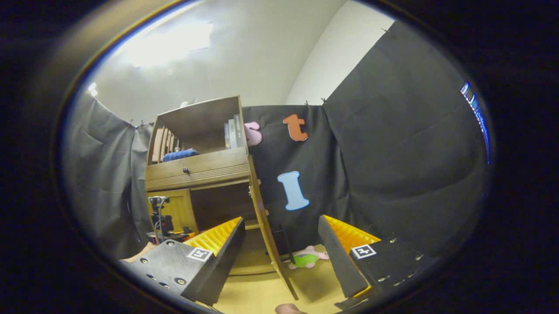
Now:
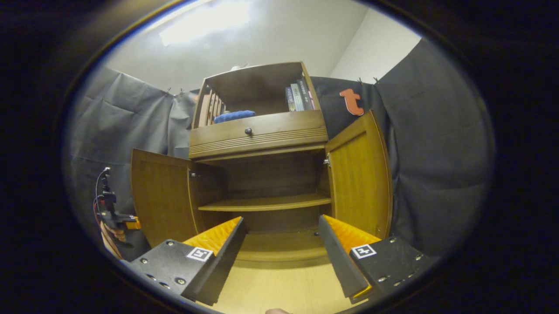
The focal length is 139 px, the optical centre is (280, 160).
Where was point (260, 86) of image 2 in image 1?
[205, 121]
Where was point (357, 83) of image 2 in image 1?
[304, 107]
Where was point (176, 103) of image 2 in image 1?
[137, 135]
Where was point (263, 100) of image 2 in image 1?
[210, 133]
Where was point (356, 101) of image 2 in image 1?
[300, 126]
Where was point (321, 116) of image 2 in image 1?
[246, 152]
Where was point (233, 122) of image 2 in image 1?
[176, 161]
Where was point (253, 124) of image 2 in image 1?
[192, 163]
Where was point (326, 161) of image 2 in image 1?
[249, 193]
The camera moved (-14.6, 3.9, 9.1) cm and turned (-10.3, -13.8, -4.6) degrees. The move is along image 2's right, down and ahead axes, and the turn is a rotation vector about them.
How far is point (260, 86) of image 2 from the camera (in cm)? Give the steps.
Same point in image 1: (205, 121)
Lens distortion: too large to triangulate
Depth by eye ≈ 71.9 cm
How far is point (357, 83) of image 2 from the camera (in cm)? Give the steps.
Same point in image 1: (304, 107)
Lens distortion: too large to triangulate
Depth by eye ≈ 93.7 cm
